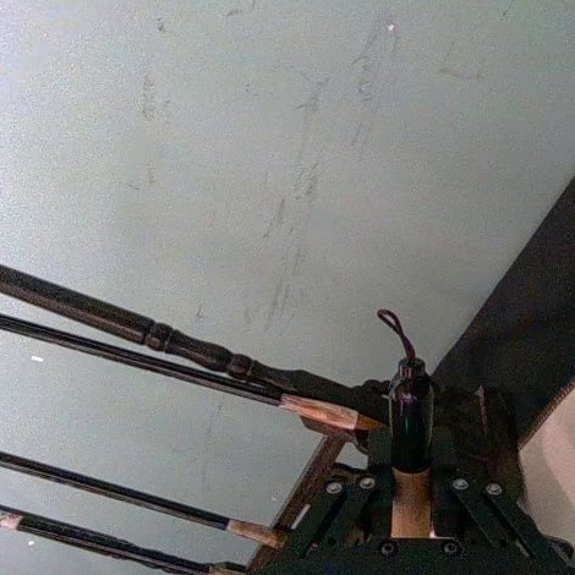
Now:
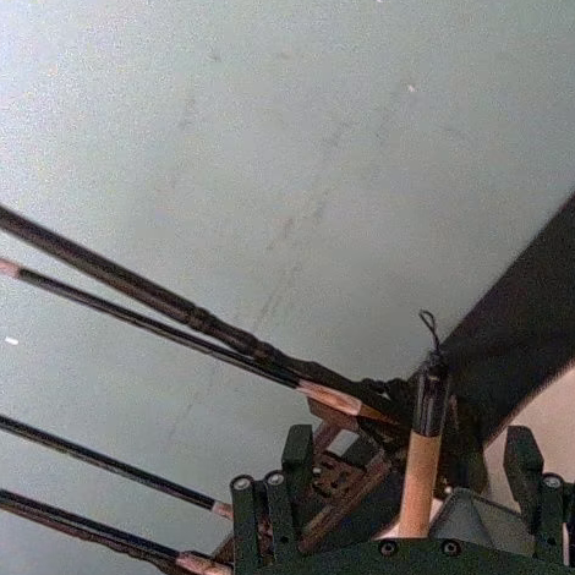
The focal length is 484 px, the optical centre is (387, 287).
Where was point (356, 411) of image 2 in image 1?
[352, 425]
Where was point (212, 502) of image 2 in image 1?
[226, 521]
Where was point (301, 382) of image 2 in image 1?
[284, 397]
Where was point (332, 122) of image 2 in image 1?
[306, 83]
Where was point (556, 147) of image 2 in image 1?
out of view
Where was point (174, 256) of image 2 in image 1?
[169, 256]
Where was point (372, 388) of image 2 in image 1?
[376, 391]
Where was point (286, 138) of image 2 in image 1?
[259, 110]
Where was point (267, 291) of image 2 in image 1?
[272, 283]
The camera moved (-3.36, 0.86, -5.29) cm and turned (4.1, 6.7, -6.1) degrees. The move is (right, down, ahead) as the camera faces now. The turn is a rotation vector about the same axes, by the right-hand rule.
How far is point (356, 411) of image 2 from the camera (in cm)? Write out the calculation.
Same point in image 1: (352, 425)
Lens distortion: small
With the camera's turn undone = (352, 425) rotated by (-4.1, -6.7, 6.1) degrees = (276, 458)
Disparity in x = 276 - 356 = -80 px
Pixels from centre = 276 - 387 = -111 px
Depth = (focal length * move right - pixels from centre * move ahead) / disparity = (484 * (-3.36) - (-111) * (-5.29)) / (-80) = (-1626.24 - 587.19) / (-80) = -2213.43 / (-80) = 27.7 cm
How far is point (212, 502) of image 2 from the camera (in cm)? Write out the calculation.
Same point in image 1: (226, 521)
Lens distortion: small
With the camera's turn undone = (226, 521) rotated by (-4.1, -6.7, 6.1) degrees = (124, 555)
Disparity in x = 124 - 212 = -88 px
Pixels from centre = 124 - 387 = -263 px
Depth = (focal length * move right - pixels from centre * move ahead) / disparity = (484 * (-3.36) - (-263) * (-5.29)) / (-88) = (-1626.24 - 1391.27) / (-88) = -3017.51 / (-88) = 34.3 cm
